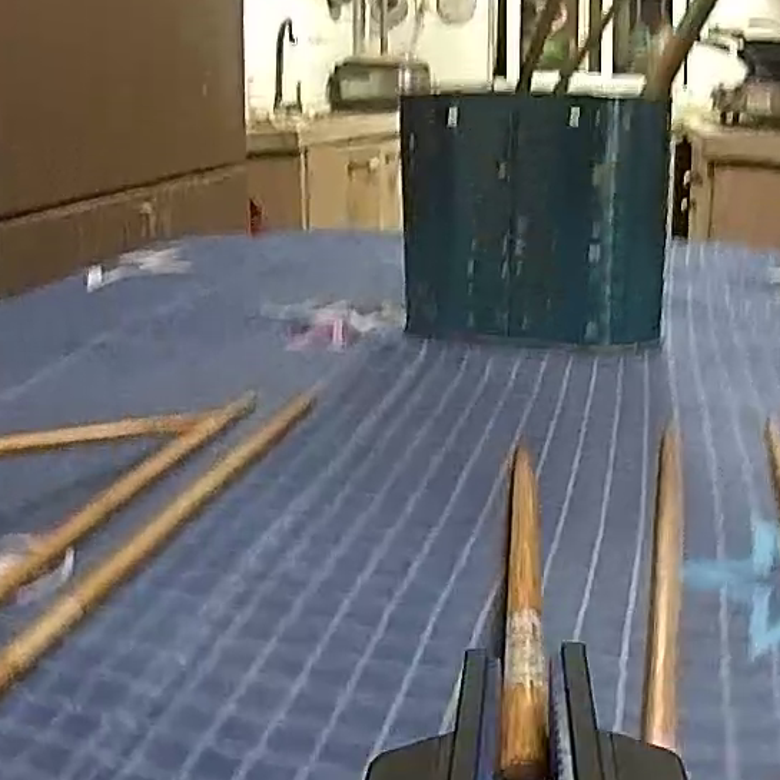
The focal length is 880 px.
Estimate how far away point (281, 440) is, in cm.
35.2
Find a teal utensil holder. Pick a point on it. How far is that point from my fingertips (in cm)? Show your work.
Where the fingertips would meet: pixel (524, 684), depth ≈ 12.9 cm
Teal utensil holder: pixel (537, 226), depth ≈ 44.8 cm
Ahead = object depth − fingertip depth = 44.8 − 12.9 = 31.9 cm
Right of the fingertips ≈ 1.0 cm
Down from the fingertips ≈ -14.8 cm
Straight-line distance = √(ahead² + right² + down²) = √(31.9² + 1.0² + (-14.8)²) = 35.2 cm
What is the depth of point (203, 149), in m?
1.19
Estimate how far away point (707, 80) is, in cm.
324.3
